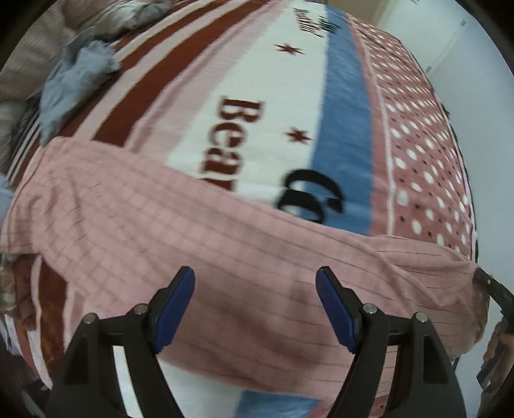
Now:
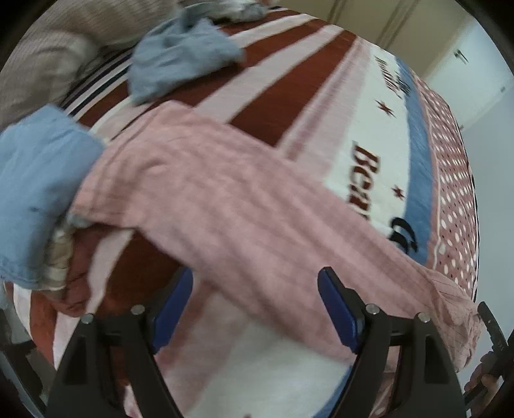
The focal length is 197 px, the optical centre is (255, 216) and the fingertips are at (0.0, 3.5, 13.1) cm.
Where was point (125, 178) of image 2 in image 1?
[22, 217]
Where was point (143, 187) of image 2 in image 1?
[34, 220]
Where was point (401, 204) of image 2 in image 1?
[303, 150]
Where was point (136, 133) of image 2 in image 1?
[29, 178]
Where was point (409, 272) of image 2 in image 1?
[324, 248]
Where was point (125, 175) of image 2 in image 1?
[22, 215]
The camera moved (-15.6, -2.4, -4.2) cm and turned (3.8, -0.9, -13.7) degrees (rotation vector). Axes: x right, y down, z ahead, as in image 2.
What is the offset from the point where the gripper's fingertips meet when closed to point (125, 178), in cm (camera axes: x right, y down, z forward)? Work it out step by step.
In image 1: (22, 217)
Lens distortion: too large to triangulate
Estimated depth ≈ 15.2 cm
Right of the camera ≈ -12.2 cm
Down from the camera ≈ -3.6 cm
From the fingertips = (right, down, depth) − fingertips = (-12.2, -3.6, 15.2) − (0.0, 3.5, 13.1) = (-12.2, -7.1, 2.1) cm
Would closing now pinch that exact spot? no
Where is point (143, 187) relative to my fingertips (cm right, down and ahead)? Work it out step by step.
In image 1: (34, 220)
Lens distortion: too large to triangulate
Estimated depth ≈ 16.4 cm
Right of the camera ≈ -10.7 cm
Down from the camera ≈ -2.7 cm
From the fingertips = (right, down, depth) − fingertips = (-10.7, -2.7, 16.4) − (0.0, 3.5, 13.1) = (-10.7, -6.2, 3.3) cm
Would closing now pinch that exact spot? no
